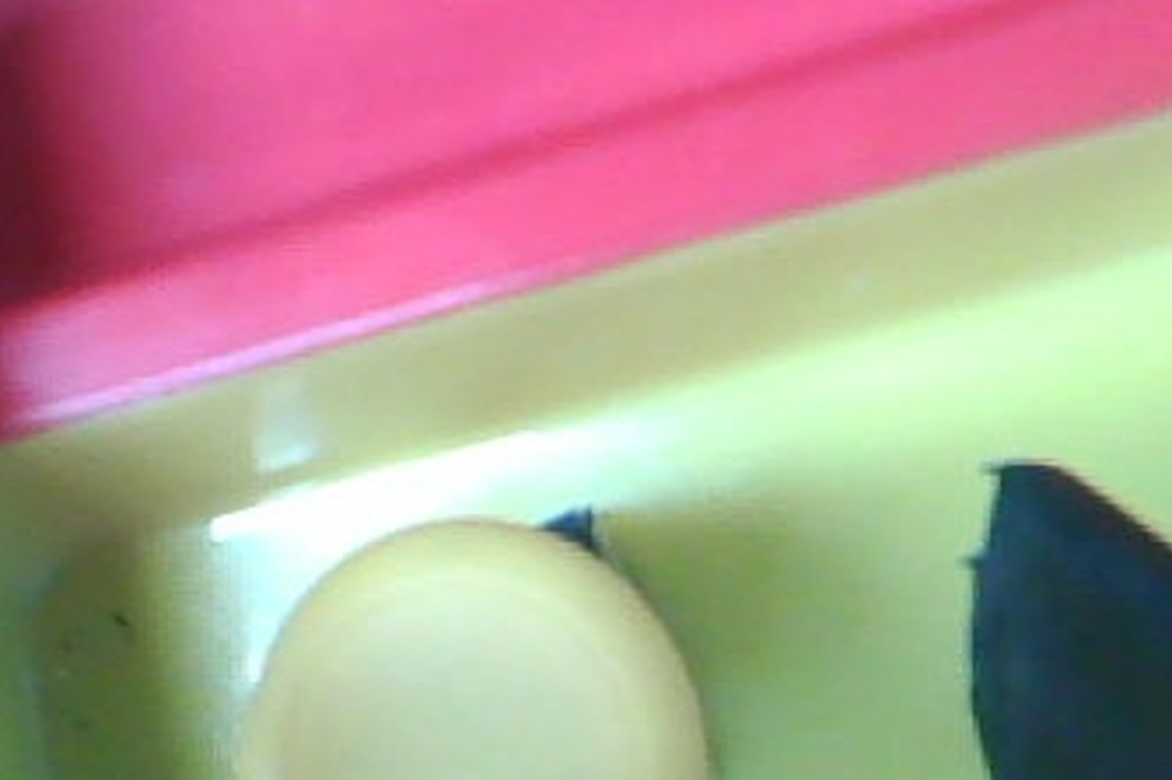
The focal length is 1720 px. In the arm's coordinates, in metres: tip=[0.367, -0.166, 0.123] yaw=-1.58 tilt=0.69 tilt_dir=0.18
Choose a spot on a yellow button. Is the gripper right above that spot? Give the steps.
Yellow button: pixel (470, 736)
Spot straight below the gripper: (533, 625)
Gap right in the picture ≈ -0.006 m
Gap up in the picture ≈ -0.008 m
Picture right, in the arm's axes = (cos(yaw), sin(yaw)) = (cos(-1.58), sin(-1.58)) = (-0.009, -1.000)
Picture up, in the arm's axes = (-sin(yaw), cos(yaw)) = (1.000, -0.009)
Move = gap right * picture right + gap up * picture up = -0.006 * (-0.009, -1.000) + (-0.008) * (1.000, -0.009) = (-0.008, 0.006) m
New position = tip + move = (0.367, -0.166) + (-0.008, 0.006) = (0.359, -0.160) m
Distance to move = sqrt((-0.008)^2 + 0.006^2) = 0.010 m
Lined up (within 0.02 m)? 0.010 < 0.02, so yes
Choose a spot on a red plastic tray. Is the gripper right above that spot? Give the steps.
Red plastic tray: pixel (176, 106)
Spot straight below the gripper: (533, 625)
Gap right in the picture ≈ -0.056 m
Gap up in the picture ≈ 0.072 m
Picture right, in the arm's axes = (cos(yaw), sin(yaw)) = (cos(-1.58), sin(-1.58)) = (-0.009, -1.000)
Picture up, in the arm's axes = (-sin(yaw), cos(yaw)) = (1.000, -0.009)
Move = gap right * picture right + gap up * picture up = -0.056 * (-0.009, -1.000) + 0.072 * (1.000, -0.009) = (0.073, 0.055) m
New position = tip + move = (0.367, -0.166) + (0.073, 0.055) = (0.440, -0.111) m
Distance to move = sqrt(0.073^2 + 0.055^2) = 0.091 m
Lined up (within 0.02 m)? 0.091 >= 0.02, so no
